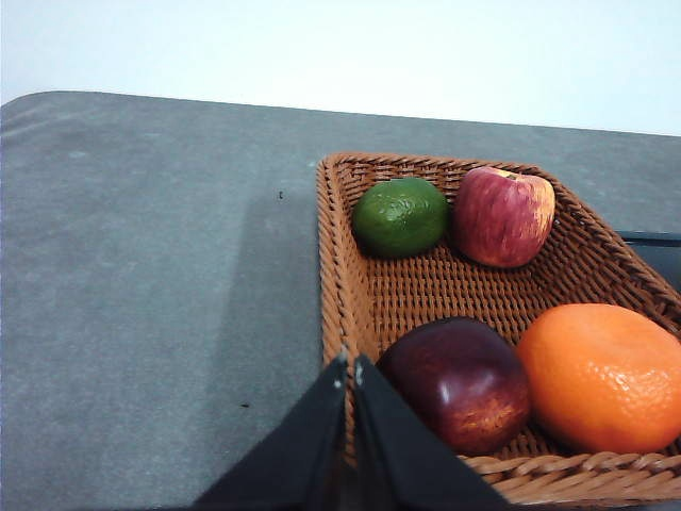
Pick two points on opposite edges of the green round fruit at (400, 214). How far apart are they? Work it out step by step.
Physical size ≈ 5.7 cm
Edge pixels: (395, 178), (406, 256)
Size in pixels = √((406 - 395)² + (256 - 178)²) = 79 px
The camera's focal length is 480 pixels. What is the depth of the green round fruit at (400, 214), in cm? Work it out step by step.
Depth = focal length · physical size / size in pixels = 480 · 5.7 / 79 = 34.6 cm
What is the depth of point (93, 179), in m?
0.455
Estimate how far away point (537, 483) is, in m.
0.163
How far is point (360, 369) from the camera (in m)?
0.117
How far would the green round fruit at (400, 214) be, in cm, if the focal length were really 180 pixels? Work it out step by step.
Depth = focal length · physical size / size in pixels = 180 · 5.7 / 79 = 13.0 cm
